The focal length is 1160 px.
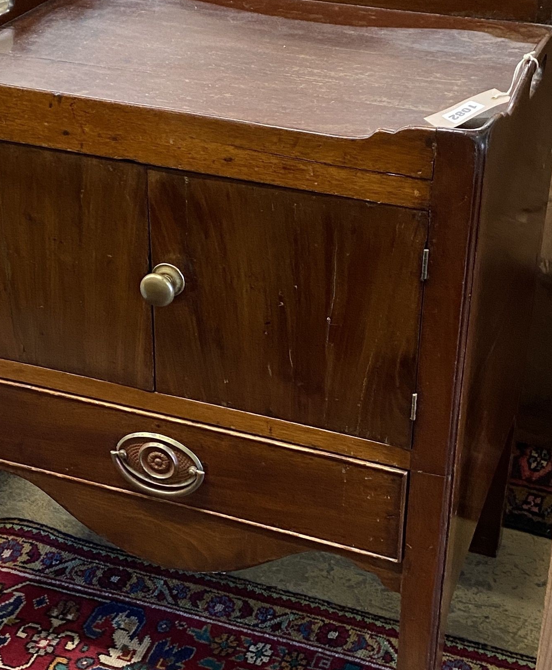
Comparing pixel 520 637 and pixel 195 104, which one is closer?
pixel 195 104

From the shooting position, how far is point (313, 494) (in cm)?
107

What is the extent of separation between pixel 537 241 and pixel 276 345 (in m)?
0.42

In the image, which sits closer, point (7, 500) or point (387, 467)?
point (387, 467)

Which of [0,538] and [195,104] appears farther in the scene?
[0,538]

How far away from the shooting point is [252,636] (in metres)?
1.42

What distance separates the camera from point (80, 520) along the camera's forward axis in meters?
1.23

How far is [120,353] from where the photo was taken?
1.07 m

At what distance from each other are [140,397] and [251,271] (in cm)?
19

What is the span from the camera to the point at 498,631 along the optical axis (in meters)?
1.45

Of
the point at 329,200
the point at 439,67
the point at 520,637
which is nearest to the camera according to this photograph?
the point at 329,200

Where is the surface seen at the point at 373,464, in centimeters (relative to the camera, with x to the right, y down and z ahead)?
(9, 11, 103)

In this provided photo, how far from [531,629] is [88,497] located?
2.00 ft

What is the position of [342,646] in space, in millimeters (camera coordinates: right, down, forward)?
(81, 382, 1415)

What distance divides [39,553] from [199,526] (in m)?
0.48

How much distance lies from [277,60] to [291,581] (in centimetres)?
71

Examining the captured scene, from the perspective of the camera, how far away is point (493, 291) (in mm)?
1052

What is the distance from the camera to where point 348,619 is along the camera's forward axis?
1.45 metres

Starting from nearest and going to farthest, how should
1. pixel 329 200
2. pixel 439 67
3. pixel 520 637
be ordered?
pixel 329 200
pixel 439 67
pixel 520 637

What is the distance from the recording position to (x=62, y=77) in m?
1.05

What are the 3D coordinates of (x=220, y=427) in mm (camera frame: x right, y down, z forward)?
(-52, 85, 1069)

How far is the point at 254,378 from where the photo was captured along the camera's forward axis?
40.5 inches

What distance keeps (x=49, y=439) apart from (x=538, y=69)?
58cm
